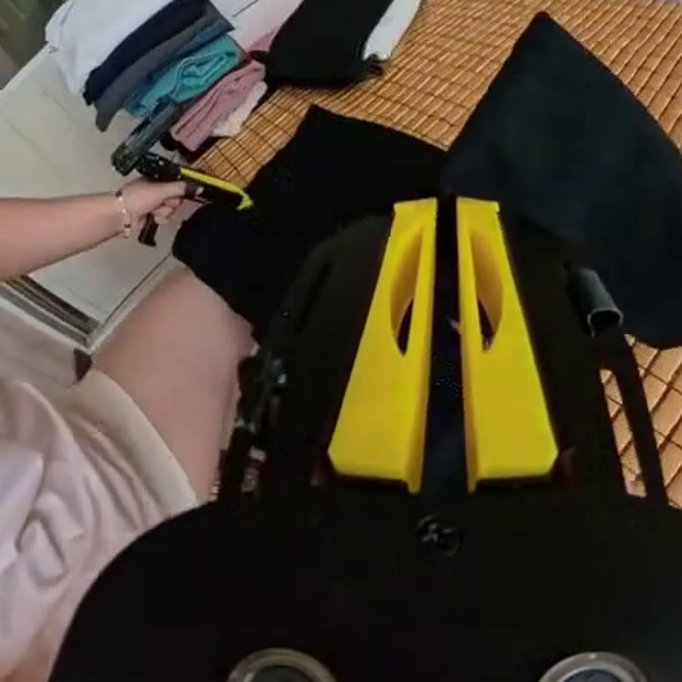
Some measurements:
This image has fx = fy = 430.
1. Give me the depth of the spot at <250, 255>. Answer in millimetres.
579
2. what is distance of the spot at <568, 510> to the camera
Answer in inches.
2.0
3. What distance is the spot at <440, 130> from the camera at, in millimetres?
524
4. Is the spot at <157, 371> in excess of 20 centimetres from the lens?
Yep.
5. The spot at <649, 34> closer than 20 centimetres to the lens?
Nope.
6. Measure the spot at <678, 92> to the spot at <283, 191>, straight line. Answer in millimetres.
568
